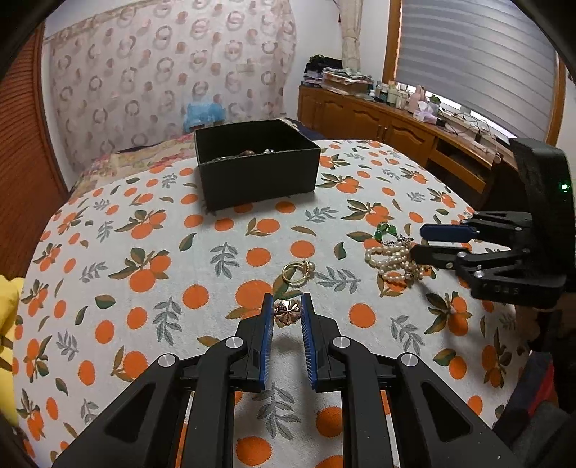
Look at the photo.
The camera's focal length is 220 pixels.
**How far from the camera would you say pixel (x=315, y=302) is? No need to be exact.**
16 centimetres

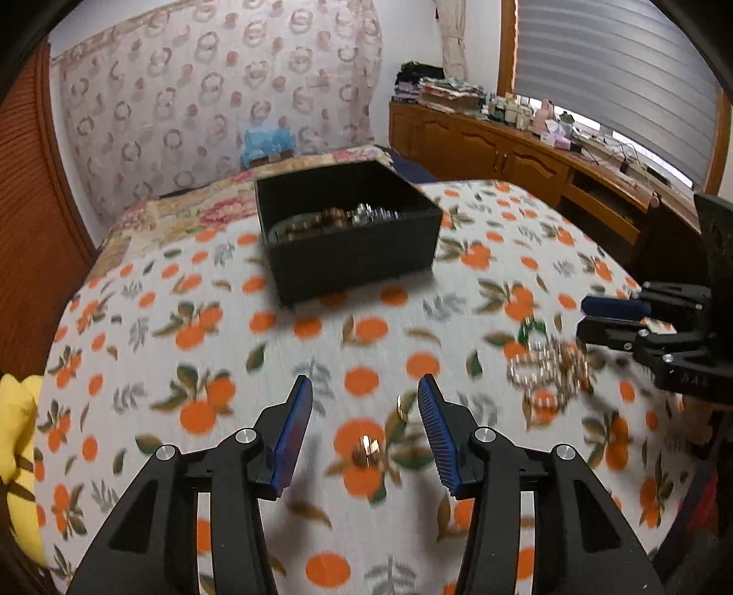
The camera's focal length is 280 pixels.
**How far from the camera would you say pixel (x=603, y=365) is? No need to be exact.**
17 centimetres

